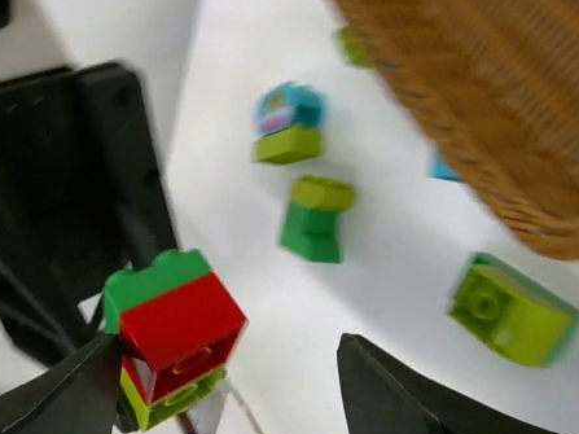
If the lime-and-green brick seen at x=509, y=311 stays put and the lime brick seen at x=297, y=143 is nudged so they separate, which way is the lime brick seen at x=297, y=143 nudged, left or right, as the camera sees it?
left

For someone standing across from the camera and looking straight back at it, is the lime-and-green brick seen at x=509, y=311 to the left or right of the lime brick seen at x=297, y=143?
left

In top-left-origin pixel coordinates, would checking whether the y of the lime brick seen at x=297, y=143 exceeds the y of the lime-and-green brick seen at x=509, y=311 return true?
no

